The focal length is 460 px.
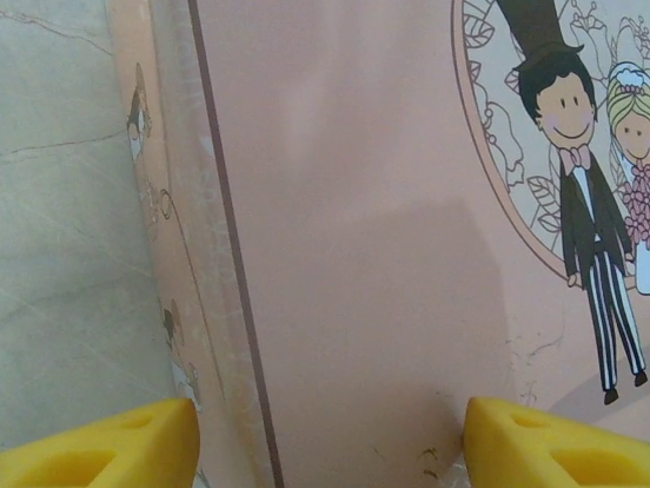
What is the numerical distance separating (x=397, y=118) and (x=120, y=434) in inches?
3.05

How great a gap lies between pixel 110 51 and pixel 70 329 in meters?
0.089

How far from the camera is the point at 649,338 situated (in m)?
0.131

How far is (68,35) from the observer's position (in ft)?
0.474

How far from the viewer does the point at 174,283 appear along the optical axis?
0.379 ft

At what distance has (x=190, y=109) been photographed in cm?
7.9

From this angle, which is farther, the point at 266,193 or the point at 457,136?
the point at 457,136

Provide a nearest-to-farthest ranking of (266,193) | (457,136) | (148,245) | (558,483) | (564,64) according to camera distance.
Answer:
(558,483)
(266,193)
(457,136)
(564,64)
(148,245)

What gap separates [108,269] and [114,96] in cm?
5.6

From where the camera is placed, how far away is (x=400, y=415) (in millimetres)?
89

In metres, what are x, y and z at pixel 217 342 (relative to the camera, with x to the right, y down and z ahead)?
(-0.020, 0.018, 0.085)

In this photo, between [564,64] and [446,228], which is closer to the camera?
[446,228]

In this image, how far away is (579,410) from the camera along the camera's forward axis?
11.3 cm

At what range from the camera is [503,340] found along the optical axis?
10.4 centimetres

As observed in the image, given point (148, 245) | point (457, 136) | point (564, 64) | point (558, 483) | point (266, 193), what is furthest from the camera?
point (148, 245)

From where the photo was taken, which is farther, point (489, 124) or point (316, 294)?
point (489, 124)

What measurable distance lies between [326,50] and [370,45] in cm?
1.1

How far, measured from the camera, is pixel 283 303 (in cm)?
8.0

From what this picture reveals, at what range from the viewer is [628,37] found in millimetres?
141

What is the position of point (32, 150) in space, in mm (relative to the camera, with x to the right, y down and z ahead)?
(-87, -28, 137)

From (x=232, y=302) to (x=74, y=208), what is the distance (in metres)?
0.089

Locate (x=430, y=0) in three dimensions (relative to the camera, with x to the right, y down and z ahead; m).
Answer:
(0.024, -0.054, 0.103)
